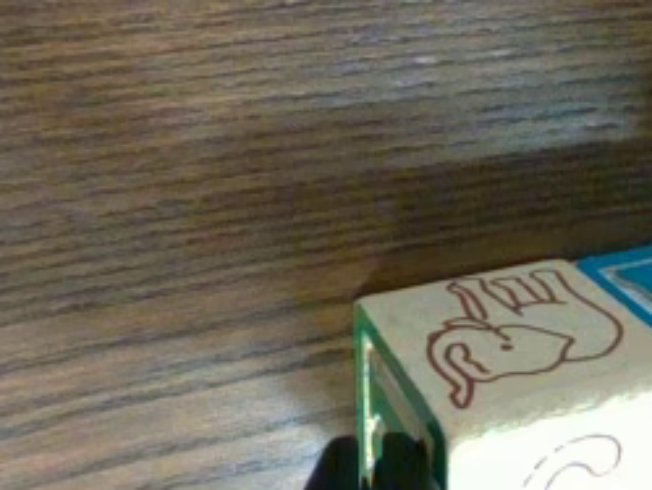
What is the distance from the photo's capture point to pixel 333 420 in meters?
0.12

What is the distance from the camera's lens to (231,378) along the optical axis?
0.11 m

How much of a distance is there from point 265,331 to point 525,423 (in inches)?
1.43

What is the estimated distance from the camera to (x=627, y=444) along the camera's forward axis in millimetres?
94

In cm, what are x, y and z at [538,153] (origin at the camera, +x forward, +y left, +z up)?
(11.0, -2.8, 1.2)

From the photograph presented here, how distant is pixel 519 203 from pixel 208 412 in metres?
0.05

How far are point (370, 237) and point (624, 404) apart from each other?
0.120ft

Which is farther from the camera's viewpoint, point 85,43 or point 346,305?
point 346,305

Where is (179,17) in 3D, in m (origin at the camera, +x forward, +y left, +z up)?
(0.091, 0.016, 0.024)

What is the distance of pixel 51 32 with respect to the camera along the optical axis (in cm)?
8.8

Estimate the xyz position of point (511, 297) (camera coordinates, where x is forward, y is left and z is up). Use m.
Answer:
(0.109, -0.024, -0.007)

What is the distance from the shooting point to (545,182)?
4.43 inches

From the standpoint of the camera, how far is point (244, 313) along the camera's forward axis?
10.8 cm

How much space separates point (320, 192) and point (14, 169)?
3.5 cm

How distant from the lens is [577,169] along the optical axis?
11.3 centimetres

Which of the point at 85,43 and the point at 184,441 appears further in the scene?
the point at 184,441

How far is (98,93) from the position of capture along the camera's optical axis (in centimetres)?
9.2

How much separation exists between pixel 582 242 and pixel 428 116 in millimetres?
32

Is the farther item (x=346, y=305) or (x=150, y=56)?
(x=346, y=305)

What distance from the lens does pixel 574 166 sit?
0.11 m
